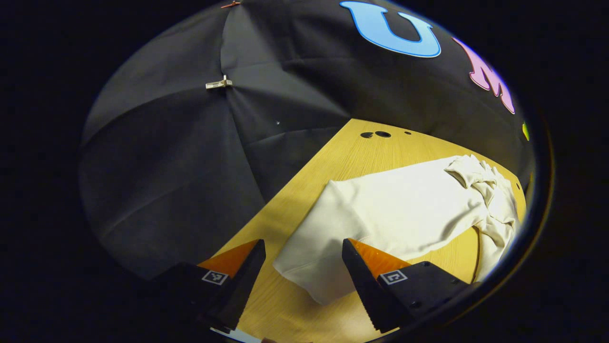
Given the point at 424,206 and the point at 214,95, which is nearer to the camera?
the point at 424,206

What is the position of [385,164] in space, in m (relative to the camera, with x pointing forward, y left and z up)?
(0.292, -0.175, 0.026)

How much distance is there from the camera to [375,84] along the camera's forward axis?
395 mm

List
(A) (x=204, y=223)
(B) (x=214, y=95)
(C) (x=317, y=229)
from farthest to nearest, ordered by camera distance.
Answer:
1. (A) (x=204, y=223)
2. (B) (x=214, y=95)
3. (C) (x=317, y=229)

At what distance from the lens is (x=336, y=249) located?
0.155 m

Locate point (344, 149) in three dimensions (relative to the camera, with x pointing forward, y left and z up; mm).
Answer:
(364, -103, 72)

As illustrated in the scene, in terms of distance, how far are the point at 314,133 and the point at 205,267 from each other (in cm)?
60.8

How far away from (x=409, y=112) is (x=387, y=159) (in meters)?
0.318

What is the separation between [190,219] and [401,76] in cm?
92.4

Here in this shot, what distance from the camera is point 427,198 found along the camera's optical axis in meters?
0.197

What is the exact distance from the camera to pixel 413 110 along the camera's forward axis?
398mm

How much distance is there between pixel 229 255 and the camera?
0.329 feet

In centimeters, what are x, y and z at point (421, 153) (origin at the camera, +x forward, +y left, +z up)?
(32.1, -32.4, 6.9)

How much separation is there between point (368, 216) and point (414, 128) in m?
0.516

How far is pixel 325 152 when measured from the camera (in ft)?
1.185

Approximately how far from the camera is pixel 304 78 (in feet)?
1.562

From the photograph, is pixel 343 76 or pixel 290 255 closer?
pixel 290 255

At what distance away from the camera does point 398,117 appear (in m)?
0.460

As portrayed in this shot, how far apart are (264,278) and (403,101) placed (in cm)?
64.0

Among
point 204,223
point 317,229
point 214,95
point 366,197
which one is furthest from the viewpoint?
point 204,223

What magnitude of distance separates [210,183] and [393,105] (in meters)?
0.731

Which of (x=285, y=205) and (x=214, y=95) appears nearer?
(x=285, y=205)

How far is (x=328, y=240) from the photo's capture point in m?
0.167
